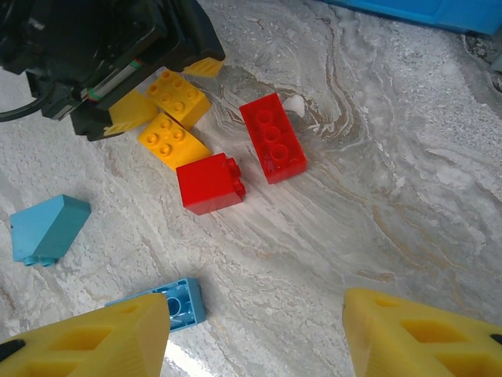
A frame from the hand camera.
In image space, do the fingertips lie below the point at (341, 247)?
Yes.

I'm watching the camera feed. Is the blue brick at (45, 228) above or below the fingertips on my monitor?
Above.

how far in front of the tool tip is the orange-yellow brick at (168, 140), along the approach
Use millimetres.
173 millimetres.

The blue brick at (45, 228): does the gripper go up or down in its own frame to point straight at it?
Down.

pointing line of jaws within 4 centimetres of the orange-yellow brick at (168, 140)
No.

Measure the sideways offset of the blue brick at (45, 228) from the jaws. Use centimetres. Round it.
Left: 16 centimetres.

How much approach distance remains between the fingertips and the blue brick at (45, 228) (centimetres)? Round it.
13 centimetres.

